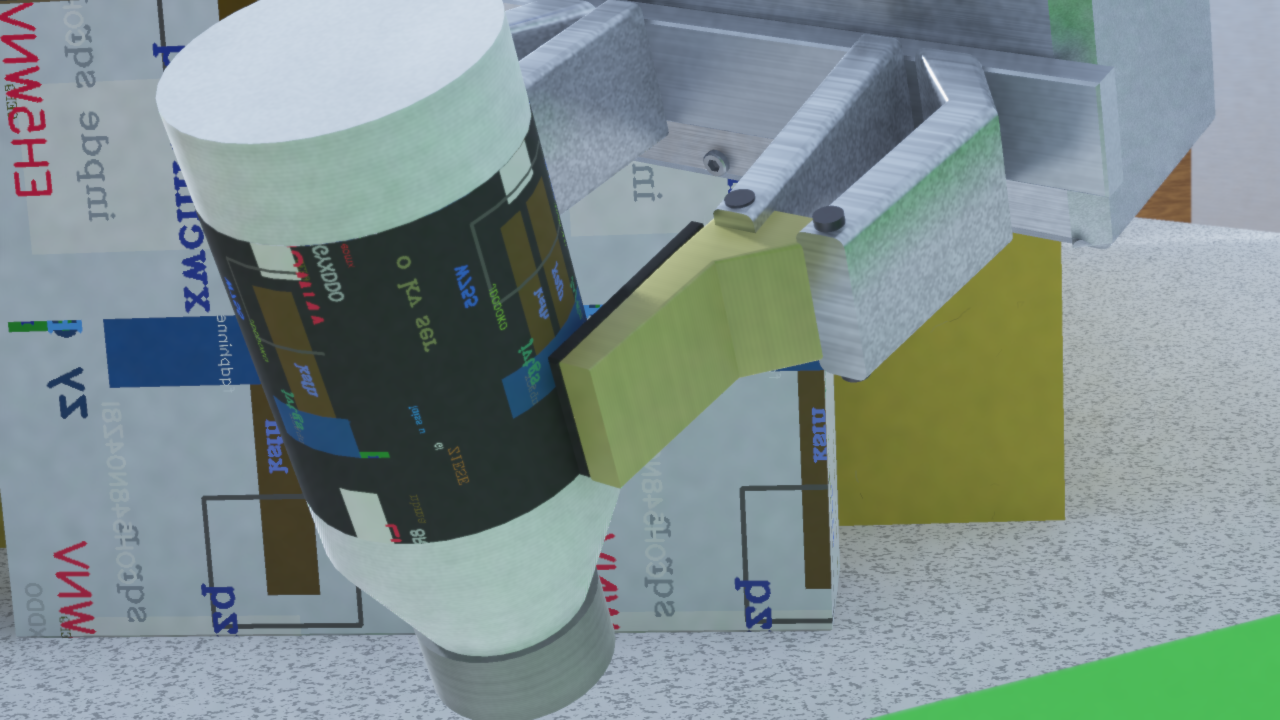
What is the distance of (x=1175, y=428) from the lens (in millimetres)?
760

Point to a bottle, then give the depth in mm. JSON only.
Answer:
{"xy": [408, 322], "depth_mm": 273}

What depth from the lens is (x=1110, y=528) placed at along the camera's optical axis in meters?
0.633

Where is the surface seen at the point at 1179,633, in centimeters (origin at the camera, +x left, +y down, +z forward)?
(-13.6, 6.9, 53.3)

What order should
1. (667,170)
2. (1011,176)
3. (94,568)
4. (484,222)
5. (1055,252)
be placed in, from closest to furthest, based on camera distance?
(484,222)
(1011,176)
(667,170)
(94,568)
(1055,252)

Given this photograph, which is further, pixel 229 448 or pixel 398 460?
pixel 229 448

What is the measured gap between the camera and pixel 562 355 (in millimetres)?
287

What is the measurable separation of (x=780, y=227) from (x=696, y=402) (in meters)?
0.028

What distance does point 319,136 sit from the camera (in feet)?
0.841

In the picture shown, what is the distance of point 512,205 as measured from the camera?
275 mm

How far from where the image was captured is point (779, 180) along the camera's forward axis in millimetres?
307

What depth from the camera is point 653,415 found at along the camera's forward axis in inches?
11.66

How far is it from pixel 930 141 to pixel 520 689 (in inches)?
4.04

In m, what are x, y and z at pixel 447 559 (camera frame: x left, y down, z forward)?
(0.027, 0.028, 0.295)

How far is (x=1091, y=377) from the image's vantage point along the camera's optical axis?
85.8cm

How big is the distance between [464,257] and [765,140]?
11.4 centimetres

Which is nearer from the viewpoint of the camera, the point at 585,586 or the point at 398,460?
the point at 398,460

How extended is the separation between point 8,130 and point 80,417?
3.05 inches
